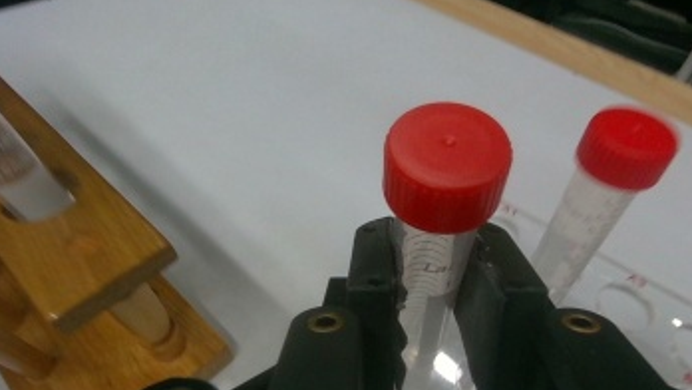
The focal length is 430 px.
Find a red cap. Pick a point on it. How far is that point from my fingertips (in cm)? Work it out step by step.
Where the fingertips would meet: at (419, 257), depth ≈ 11.2 cm
Red cap: at (448, 148), depth ≈ 5.5 cm
Ahead = object depth - fingertip depth = 5.5 - 11.2 = -5.7 cm
Right of the fingertips ≈ -0.1 cm
Down from the fingertips ≈ -1.7 cm
Straight-line distance = √(ahead² + right² + down²) = √((-5.7)² + (-0.1)² + (-1.7)²) = 5.9 cm
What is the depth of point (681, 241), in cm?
24.7
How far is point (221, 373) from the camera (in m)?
0.188
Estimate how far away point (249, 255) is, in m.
0.227
